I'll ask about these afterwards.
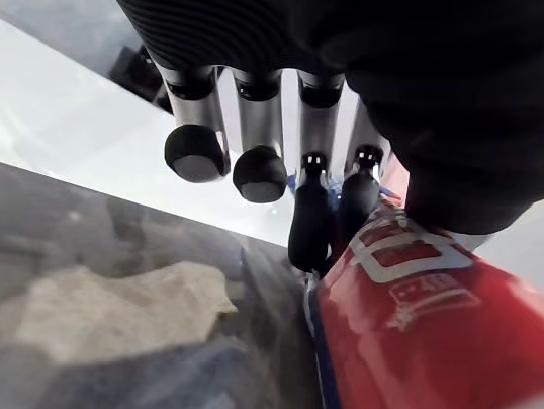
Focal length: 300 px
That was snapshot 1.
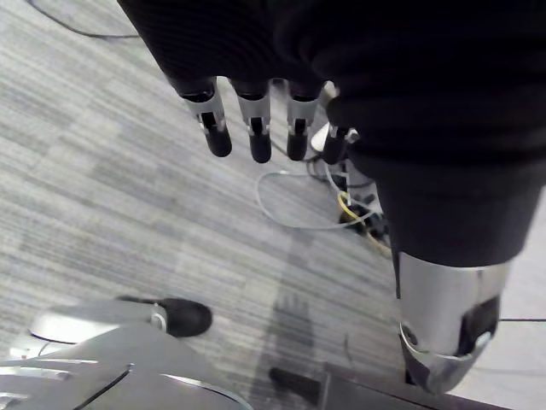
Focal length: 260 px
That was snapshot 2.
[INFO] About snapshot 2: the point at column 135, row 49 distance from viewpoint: 70.0 centimetres
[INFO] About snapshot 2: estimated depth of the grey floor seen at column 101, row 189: 56.5 centimetres
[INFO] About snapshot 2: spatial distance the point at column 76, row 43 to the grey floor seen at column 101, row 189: 38.2 centimetres
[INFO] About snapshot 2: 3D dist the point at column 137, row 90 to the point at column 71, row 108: 15.7 centimetres
